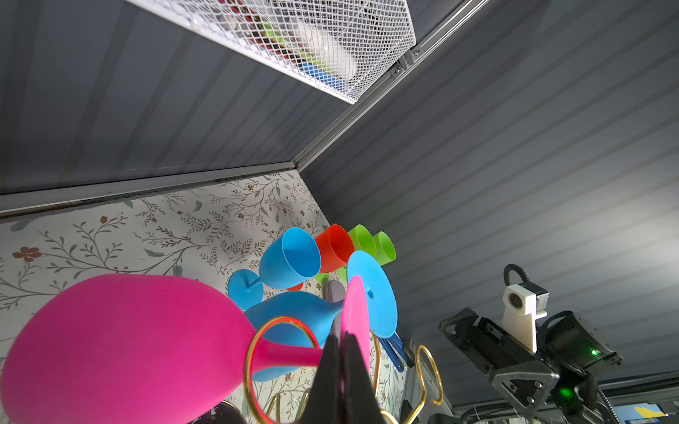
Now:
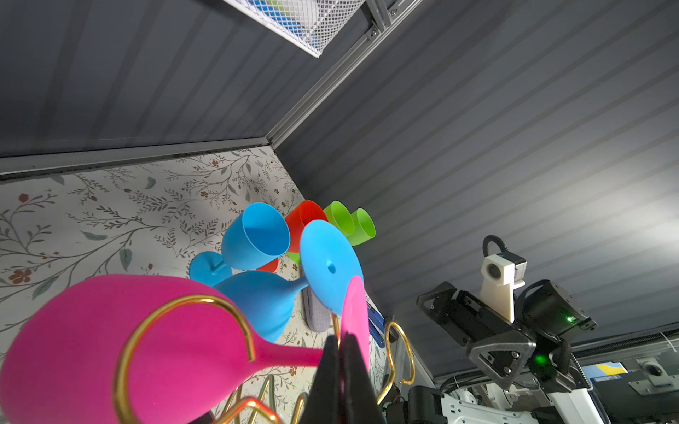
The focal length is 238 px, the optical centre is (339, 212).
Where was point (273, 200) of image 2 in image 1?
[299, 221]
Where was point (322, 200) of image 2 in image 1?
[344, 222]
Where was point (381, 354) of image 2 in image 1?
[399, 379]
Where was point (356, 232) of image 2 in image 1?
[378, 255]
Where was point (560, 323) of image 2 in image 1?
[585, 356]
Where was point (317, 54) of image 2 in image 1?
[353, 101]
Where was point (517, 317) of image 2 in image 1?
[539, 347]
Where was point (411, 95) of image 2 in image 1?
[431, 126]
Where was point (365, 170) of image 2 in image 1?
[386, 195]
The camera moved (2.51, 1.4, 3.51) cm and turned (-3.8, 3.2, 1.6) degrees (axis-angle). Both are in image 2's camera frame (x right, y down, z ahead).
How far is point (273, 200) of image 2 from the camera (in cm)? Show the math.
Same point in image 1: (299, 221)
Lens distortion: small
With the camera's turn undone = (299, 221) rotated by (3.8, -3.2, -1.6) degrees = (285, 207)
Shift in x = 285 - 273 = 12 px
Pixels from centre = 285 - 339 = -54 px
Depth = (focal length * move right - pixels from centre * move ahead) / shift = (238 * 2.51 - (-54) * 3.51) / 12 = (597.38 - (-189.54)) / 12 = 786.92 / 12 = 65.6 cm
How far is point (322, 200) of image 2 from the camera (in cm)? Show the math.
Same point in image 1: (344, 222)
Lens distortion: small
With the camera's turn undone = (344, 222) rotated by (3.8, -3.2, -1.6) degrees = (331, 206)
Shift in x = 331 - 322 = 9 px, too small to triangulate
Estimated depth ≈ 83.2 cm
